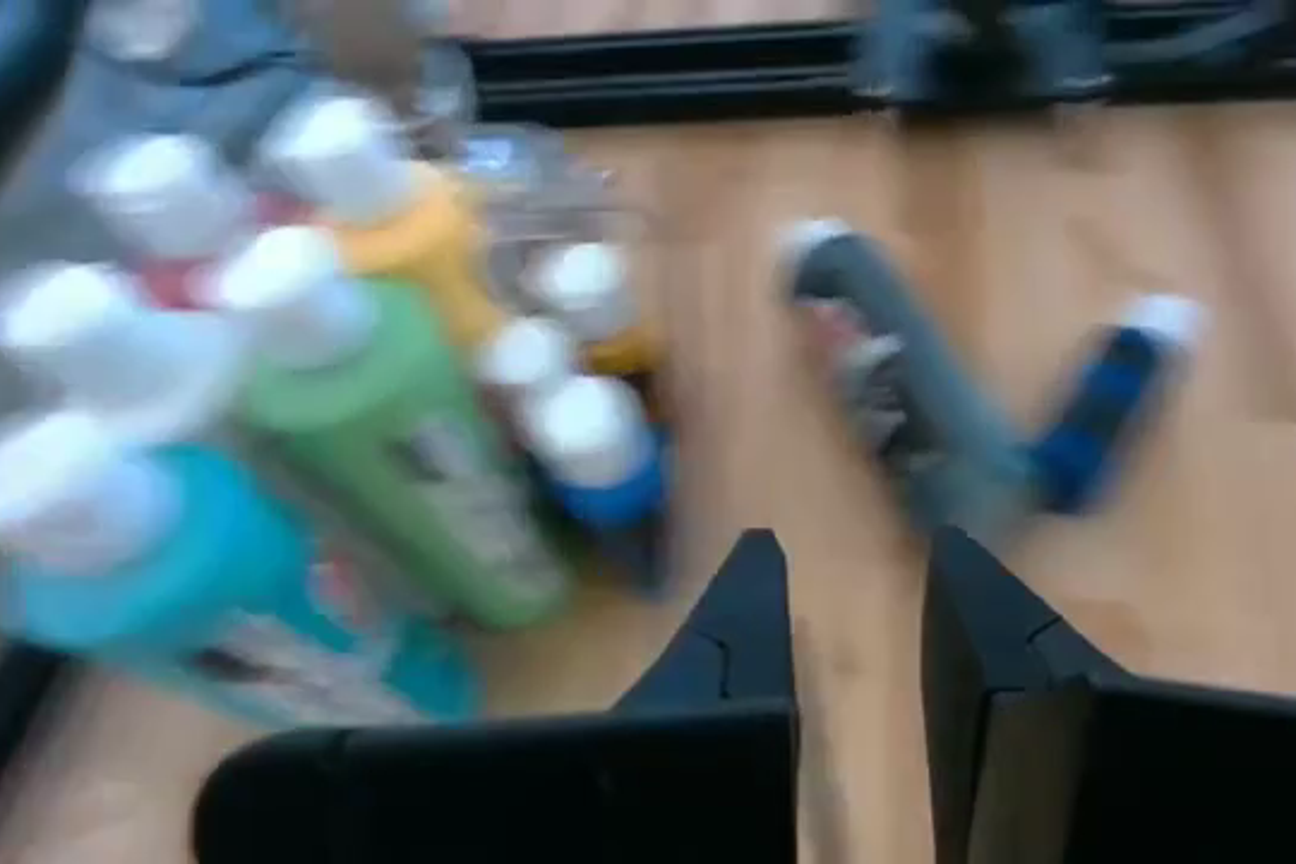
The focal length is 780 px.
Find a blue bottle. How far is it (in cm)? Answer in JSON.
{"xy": [166, 584], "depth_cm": 15.8}
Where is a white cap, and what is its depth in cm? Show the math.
Pixel: (80, 495)
Edges: (84, 414), (84, 572)
Apparent span = 572 - 414 = 158 px
Actual span ~ 3.2 cm
Distance from the camera = focal length * actual span / apparent span = 780 * 3.2 / 158 = 15.8 cm
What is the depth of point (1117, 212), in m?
0.378
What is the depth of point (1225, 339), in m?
0.330
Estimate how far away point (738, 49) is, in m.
0.474
